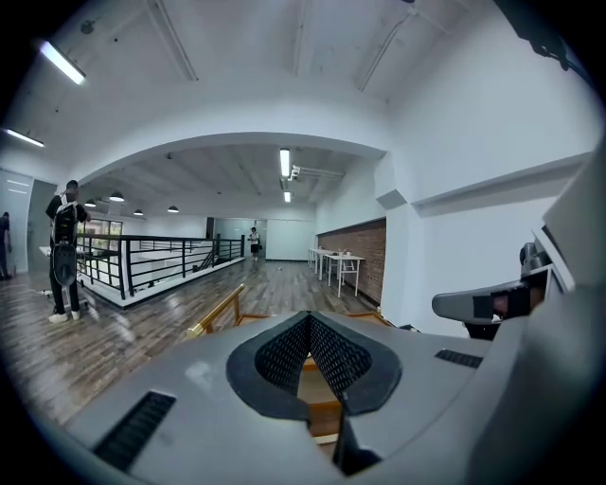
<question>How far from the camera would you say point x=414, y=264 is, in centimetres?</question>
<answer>130.6</answer>
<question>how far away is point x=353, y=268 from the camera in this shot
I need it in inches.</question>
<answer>104.1</answer>
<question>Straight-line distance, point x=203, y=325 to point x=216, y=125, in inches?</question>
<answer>74.6</answer>
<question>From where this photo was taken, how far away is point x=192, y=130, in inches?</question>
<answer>44.6</answer>
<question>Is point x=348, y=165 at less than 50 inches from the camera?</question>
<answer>no</answer>
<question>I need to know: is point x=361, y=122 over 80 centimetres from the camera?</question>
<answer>yes</answer>
